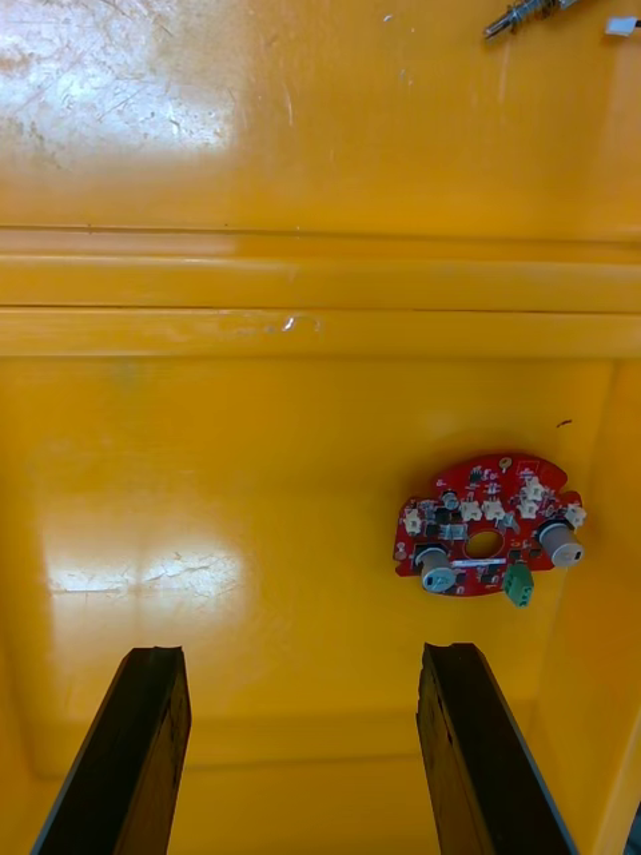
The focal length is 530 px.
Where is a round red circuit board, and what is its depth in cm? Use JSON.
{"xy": [514, 500], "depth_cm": 24.7}
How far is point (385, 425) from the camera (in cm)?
24.4
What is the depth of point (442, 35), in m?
0.191
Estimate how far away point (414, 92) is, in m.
0.197
